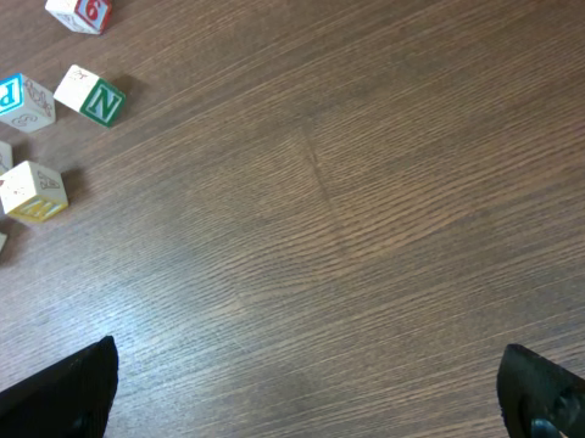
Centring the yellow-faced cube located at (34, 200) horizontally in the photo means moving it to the right.
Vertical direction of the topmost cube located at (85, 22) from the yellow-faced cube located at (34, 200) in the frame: up
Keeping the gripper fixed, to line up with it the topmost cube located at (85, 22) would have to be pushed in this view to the right.
